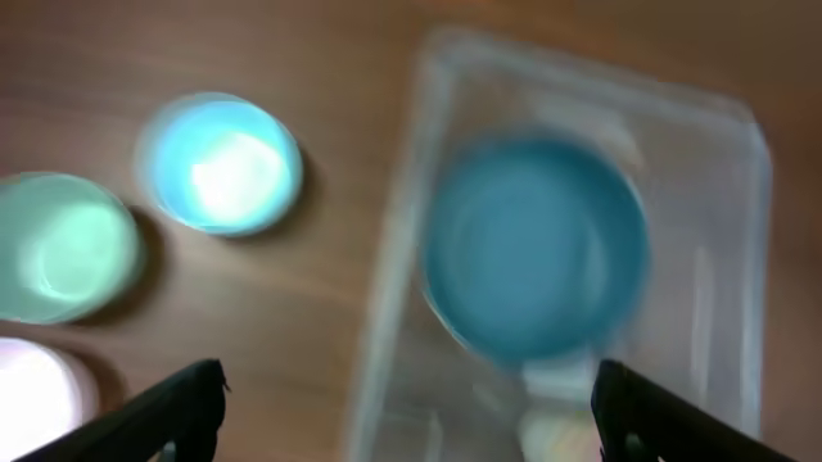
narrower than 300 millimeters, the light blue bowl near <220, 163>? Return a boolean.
True
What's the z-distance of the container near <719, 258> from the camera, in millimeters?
456 millimeters
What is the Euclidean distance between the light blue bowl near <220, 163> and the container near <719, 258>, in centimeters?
53.7 centimeters
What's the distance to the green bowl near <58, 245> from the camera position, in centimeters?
37.2 centimeters
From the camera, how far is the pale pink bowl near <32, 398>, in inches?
13.7 inches
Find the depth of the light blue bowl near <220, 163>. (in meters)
0.403 meters
